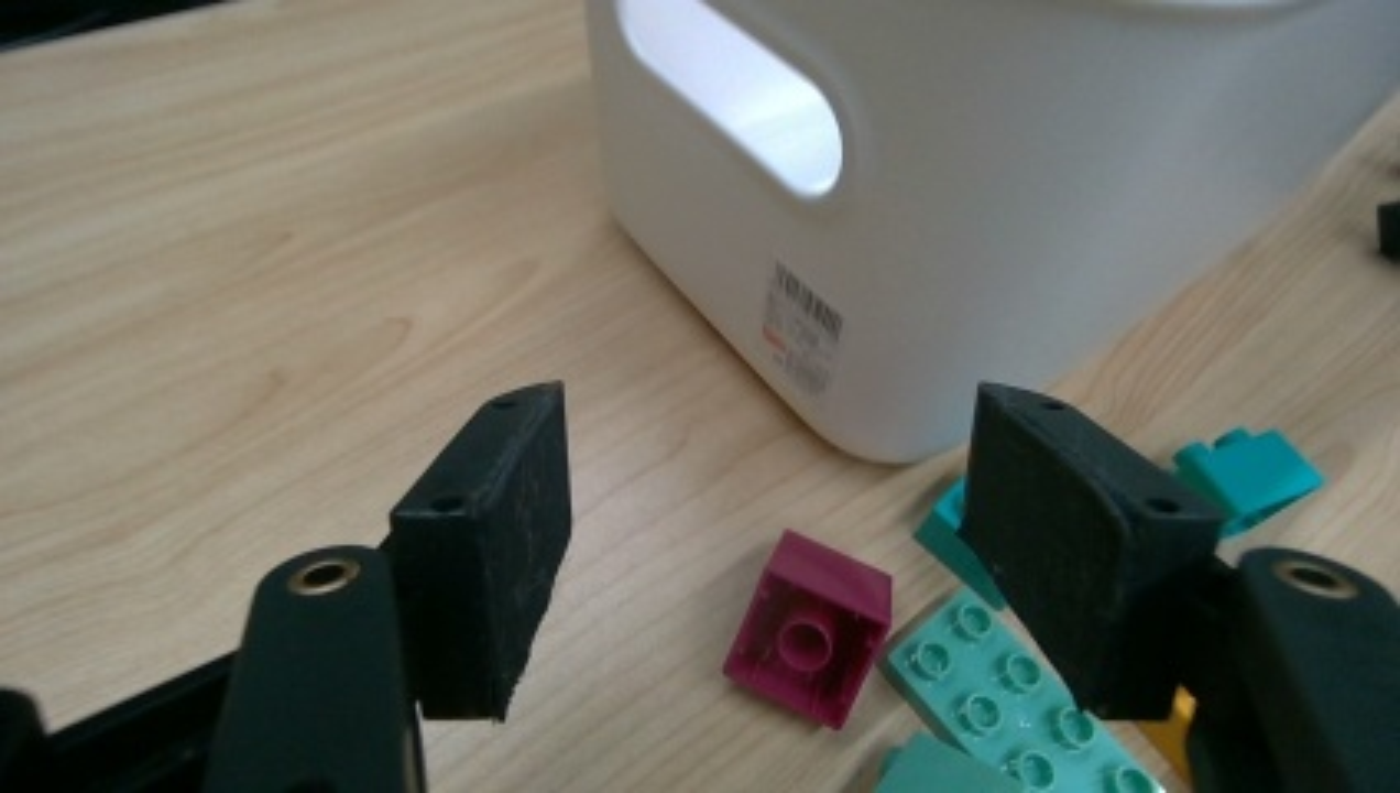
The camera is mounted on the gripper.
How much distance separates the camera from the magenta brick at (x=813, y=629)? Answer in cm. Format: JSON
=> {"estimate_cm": 17.6}
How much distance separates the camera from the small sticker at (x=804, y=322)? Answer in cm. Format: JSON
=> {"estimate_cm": 18.7}
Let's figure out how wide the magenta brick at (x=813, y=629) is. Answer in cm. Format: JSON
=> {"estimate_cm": 3.1}
